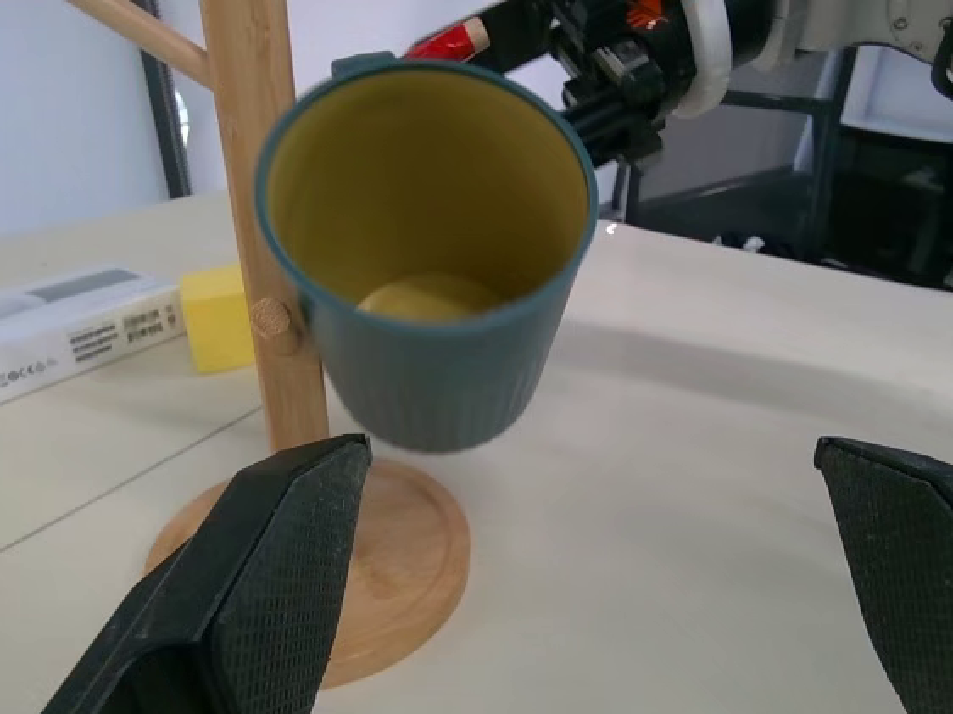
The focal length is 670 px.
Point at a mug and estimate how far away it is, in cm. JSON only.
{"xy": [428, 284], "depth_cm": 23.3}
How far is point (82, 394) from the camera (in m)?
0.38
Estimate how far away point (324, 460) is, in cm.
8.6
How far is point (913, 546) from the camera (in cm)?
7.7
